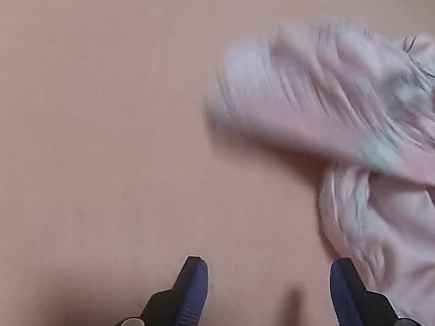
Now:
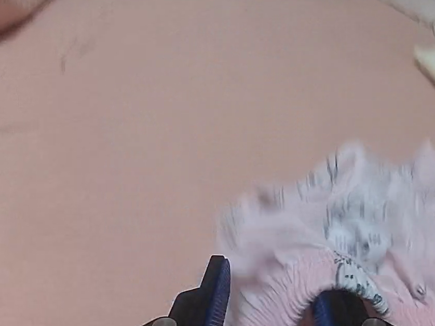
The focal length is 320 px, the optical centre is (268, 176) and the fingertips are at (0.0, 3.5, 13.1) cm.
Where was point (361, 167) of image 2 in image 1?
[430, 54]
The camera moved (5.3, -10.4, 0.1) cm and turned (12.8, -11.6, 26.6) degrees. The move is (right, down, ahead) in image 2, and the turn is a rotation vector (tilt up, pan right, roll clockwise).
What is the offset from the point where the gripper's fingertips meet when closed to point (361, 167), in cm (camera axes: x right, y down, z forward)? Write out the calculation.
Same point in image 1: (430, 54)
Lens distortion: too large to triangulate
Depth ≈ 21.0 cm
Right of the camera ≈ 6.3 cm
Down from the camera ≈ -0.6 cm
From the fingertips = (right, down, depth) − fingertips = (6.3, -0.6, 21.0) − (0.0, 3.5, 13.1) = (6.3, -4.1, 7.9) cm
Would the fingertips close on that exact spot? no
